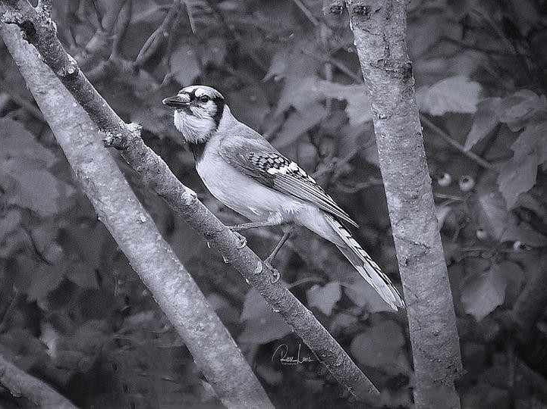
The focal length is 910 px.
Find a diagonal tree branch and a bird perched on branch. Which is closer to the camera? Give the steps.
Diagonal tree branch: pixel (135, 226), depth ≈ 70.5 cm
Bird perched on branch: pixel (265, 181), depth ≈ 78.5 cm
Depths: 70.5 < 78.5
Closer to the camera: diagonal tree branch
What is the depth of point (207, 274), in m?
0.79
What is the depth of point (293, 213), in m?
0.79
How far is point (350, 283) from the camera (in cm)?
73.0
